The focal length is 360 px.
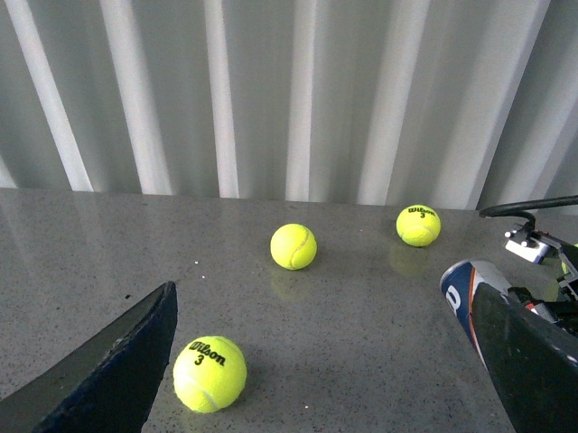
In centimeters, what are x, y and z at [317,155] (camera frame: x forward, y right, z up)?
(66.5, 5.3, 12.2)

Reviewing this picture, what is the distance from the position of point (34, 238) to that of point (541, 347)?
0.677 meters

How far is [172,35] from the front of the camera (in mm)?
574

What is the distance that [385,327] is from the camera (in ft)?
1.463

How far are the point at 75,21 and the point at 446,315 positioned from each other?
0.707 m

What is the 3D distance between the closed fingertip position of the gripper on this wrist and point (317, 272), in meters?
0.438

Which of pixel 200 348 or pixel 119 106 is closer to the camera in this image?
pixel 200 348

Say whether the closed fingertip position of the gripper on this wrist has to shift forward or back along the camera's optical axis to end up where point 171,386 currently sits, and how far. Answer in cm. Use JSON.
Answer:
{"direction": "forward", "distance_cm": 26.1}

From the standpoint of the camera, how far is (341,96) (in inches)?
24.35

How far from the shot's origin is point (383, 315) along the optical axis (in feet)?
1.528

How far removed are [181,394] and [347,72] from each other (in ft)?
1.731

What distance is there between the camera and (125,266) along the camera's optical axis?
0.523 meters

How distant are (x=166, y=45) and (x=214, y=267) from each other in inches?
14.53

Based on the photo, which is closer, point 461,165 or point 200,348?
point 200,348

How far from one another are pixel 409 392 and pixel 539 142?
53.4cm

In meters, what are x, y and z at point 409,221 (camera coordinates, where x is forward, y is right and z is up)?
(0.578, 0.194, 0.001)

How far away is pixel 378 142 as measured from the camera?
0.656 meters

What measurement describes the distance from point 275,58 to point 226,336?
0.438 meters

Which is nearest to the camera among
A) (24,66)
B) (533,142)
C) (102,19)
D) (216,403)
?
(216,403)

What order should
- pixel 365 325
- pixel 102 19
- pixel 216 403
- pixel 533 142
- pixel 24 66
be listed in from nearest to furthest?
pixel 216 403 < pixel 365 325 < pixel 102 19 < pixel 24 66 < pixel 533 142

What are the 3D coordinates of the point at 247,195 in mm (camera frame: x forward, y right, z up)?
(724, -83, 53)

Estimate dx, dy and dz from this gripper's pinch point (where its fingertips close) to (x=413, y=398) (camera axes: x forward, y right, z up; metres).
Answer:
(0.264, 0.119, -0.159)

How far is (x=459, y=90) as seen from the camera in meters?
0.619

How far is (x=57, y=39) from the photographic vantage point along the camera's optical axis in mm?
565

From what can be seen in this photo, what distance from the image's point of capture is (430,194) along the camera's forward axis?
2.407ft

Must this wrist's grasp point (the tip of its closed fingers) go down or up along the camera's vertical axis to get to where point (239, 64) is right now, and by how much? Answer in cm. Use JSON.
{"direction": "up", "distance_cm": 27.8}

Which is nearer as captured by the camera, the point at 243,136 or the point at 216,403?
the point at 216,403
